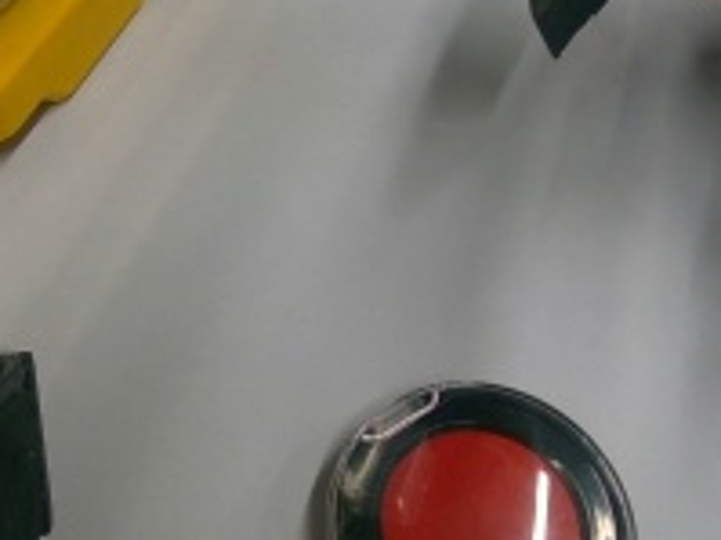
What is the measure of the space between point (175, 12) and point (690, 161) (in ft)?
0.54

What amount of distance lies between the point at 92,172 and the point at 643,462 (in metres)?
0.16

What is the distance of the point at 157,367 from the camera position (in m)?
0.18

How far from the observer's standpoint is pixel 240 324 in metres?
0.19

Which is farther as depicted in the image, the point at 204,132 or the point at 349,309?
the point at 204,132

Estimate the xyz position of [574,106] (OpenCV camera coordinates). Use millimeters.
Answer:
(65, -49, 245)

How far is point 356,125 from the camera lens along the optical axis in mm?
231

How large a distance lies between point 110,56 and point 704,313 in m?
0.18

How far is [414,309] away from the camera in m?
0.20

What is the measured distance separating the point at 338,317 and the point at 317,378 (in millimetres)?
18

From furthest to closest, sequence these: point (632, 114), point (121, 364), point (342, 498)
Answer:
1. point (632, 114)
2. point (121, 364)
3. point (342, 498)

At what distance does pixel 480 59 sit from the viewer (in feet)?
0.83

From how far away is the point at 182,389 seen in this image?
176mm

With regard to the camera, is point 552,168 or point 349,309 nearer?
point 349,309

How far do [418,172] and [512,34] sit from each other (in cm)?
7.1

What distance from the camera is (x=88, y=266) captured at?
19.4 cm

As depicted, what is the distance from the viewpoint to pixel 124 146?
21.8cm

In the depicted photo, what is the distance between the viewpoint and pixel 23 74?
7.92 inches

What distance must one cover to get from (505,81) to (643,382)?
4.19 inches

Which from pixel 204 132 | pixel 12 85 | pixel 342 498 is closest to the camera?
pixel 342 498

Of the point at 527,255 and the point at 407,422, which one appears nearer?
the point at 407,422

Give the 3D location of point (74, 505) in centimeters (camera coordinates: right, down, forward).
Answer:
(-5.9, 4.8, 15.7)

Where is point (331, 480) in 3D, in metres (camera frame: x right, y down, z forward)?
(-0.006, 0.043, 0.157)
